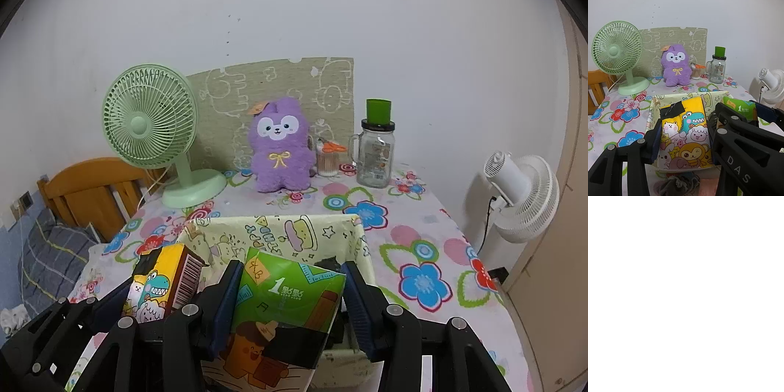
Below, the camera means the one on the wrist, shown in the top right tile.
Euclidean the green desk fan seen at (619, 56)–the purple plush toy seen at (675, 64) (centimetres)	25.2
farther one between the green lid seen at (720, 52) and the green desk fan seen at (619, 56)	green lid
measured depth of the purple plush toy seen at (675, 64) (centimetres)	46.3
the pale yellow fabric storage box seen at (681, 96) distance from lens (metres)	0.246
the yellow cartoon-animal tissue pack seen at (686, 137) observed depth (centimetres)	8.6
